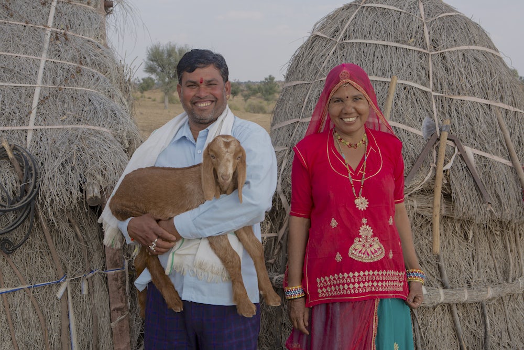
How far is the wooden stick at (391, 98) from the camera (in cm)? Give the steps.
Edge pixels: (395, 75), (385, 119)
Actual size ≈ 38.2 cm
Size in the image = sqrt((395 - 385)^2 + (119 - 75)^2) = 45 px
Focal length ≈ 460 px
Distance = focal length * actual size / size in the image = 460 * 38.2 / 45 = 390.5 cm
